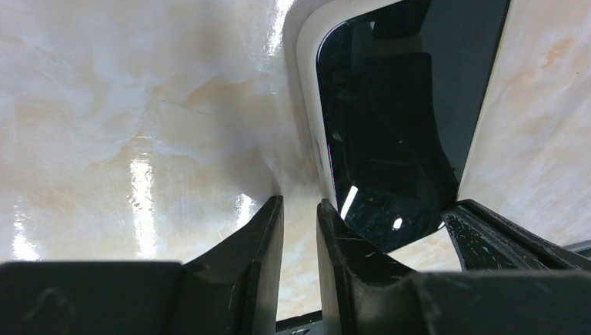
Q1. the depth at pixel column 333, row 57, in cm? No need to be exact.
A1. 10 centimeters

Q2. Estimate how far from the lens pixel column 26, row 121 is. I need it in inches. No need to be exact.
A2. 4 inches

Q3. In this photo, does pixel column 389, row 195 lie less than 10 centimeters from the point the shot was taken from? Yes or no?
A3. no

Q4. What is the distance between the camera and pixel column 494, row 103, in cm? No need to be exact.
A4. 16 centimeters

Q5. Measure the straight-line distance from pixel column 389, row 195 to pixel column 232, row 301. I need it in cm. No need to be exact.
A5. 11 centimeters

